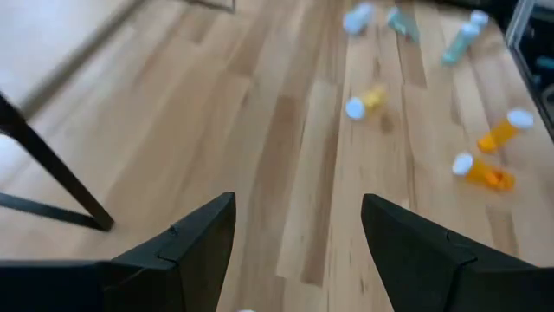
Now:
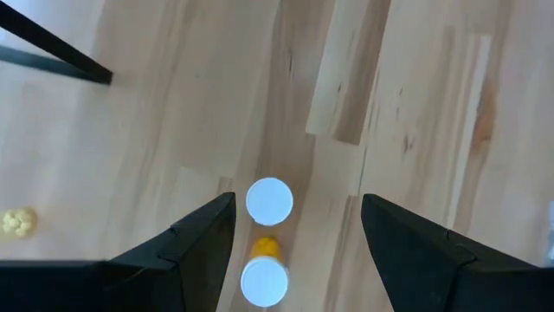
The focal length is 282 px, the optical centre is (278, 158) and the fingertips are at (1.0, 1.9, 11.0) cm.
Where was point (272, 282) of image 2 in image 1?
out of view
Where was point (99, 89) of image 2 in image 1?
[98, 235]
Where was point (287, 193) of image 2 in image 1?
out of view
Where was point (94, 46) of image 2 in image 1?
[104, 201]
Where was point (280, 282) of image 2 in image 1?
out of view
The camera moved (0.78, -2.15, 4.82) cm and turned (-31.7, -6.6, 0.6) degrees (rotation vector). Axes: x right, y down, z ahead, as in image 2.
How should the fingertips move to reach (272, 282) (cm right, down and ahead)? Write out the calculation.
Match in image 1: out of view, so can't triangulate
Estimated depth ≈ 15.0 cm
Right of the camera = (x − centre x) × depth ÷ focal length = (272 − 278) × 15.0 ÷ 282 = -0.3 cm
Down from the camera = (y − centre y) × depth ÷ focal length = (282 − 158) × 15.0 ÷ 282 = 6.6 cm
Offset = (right, down, depth) − fingertips = (-0.3, 6.6, 15.0) − (1.0, 1.9, 11.0) = (-1.3, 4.7, 4.0) cm
Would closing now pinch that exact spot? no
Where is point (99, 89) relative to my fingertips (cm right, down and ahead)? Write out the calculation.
Match in image 1: (98, 235)
Lens distortion: small
With the camera's turn undone = (98, 235) rotated by (31.7, 6.6, -0.6) degrees = (140, 77)
Parallax in x = 140 − 99 = 41 px
Pixels from centre = 140 − 278 = -138 px
Depth = (focal length × move right − pixels from centre × move ahead) ÷ parallax = (282 × 0.78 − (-138) × 4.82) ÷ 41 = (219.96 − (-665.16)) ÷ 41 = 885.12 ÷ 41 = 21.6 cm
Right of the camera ≈ -14.0 cm
Down from the camera ≈ -5.3 cm
Offset = (right, down, depth) − fingertips = (-14.0, -5.3, 21.6) − (1.0, 1.9, 11.0) = (-15.0, -7.2, 10.6) cm
Would closing now pinch that exact spot? no
